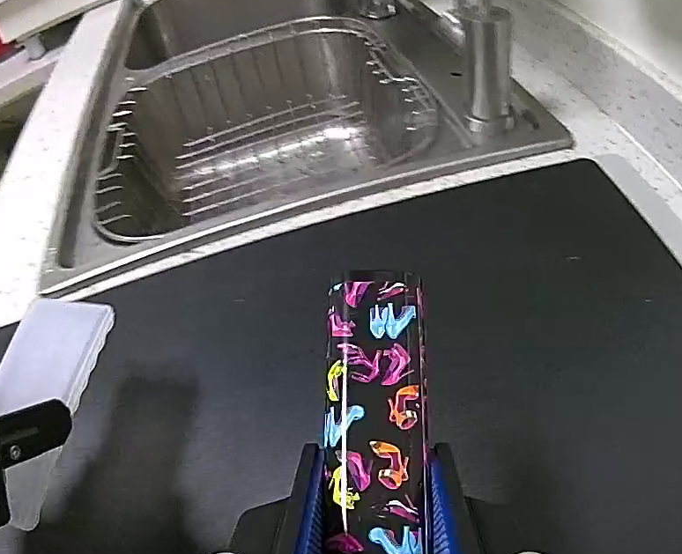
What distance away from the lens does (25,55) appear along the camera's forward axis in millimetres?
965

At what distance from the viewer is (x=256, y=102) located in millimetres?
628

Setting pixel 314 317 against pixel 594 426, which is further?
pixel 314 317

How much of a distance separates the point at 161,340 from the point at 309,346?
8.8 centimetres

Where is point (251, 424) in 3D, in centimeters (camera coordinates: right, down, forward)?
(-4.3, 7.0, 25.0)

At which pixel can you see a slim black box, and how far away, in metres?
[376,429], 0.108 metres

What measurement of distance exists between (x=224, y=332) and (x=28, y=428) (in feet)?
0.445

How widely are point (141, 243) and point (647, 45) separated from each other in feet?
1.243

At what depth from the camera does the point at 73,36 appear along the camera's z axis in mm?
768

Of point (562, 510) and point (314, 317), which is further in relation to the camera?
point (314, 317)

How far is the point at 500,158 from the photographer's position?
14.04 inches

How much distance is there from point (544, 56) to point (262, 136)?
345mm

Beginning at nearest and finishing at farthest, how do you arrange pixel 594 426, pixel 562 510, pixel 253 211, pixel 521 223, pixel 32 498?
pixel 32 498
pixel 562 510
pixel 594 426
pixel 521 223
pixel 253 211

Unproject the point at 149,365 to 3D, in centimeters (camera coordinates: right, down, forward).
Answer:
(-10.6, 4.7, 28.3)

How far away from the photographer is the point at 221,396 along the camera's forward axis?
0.264 metres

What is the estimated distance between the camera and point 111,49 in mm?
657

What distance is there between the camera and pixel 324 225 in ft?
1.096

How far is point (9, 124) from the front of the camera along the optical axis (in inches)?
48.48
